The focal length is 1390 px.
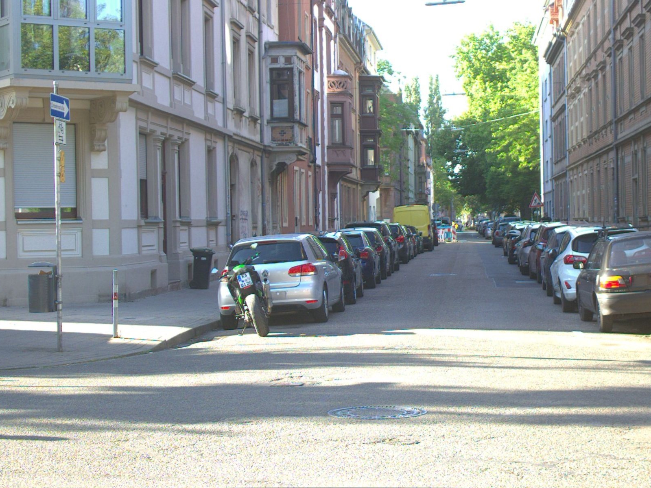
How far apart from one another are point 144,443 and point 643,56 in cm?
3881

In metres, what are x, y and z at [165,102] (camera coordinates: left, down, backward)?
(3.35, -2.93, -29.10)

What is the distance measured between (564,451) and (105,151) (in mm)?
18167

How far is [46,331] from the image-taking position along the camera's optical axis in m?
20.7

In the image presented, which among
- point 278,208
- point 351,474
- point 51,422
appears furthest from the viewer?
point 278,208

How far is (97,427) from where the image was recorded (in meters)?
10.9

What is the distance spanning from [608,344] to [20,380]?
25.6 ft

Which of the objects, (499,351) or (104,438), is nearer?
(104,438)

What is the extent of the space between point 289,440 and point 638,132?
131ft

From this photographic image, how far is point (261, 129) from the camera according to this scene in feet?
140

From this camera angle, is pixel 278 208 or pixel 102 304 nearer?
pixel 102 304

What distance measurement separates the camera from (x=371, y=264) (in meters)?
28.8

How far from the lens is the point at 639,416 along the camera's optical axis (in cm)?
1103

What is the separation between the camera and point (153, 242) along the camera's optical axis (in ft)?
92.5

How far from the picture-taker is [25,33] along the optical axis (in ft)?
79.3

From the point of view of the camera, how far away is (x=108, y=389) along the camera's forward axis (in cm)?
1392

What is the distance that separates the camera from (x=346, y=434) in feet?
33.5

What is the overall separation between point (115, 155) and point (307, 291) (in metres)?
6.09

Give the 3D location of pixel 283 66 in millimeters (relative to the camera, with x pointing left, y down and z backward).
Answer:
(1375, -5829, -46045)

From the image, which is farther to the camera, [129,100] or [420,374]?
[129,100]

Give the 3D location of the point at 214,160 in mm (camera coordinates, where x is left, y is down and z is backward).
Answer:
(2784, -2095, -34949)

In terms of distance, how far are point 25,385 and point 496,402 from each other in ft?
17.3

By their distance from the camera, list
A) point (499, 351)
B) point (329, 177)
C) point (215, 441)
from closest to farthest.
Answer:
point (215, 441) → point (499, 351) → point (329, 177)
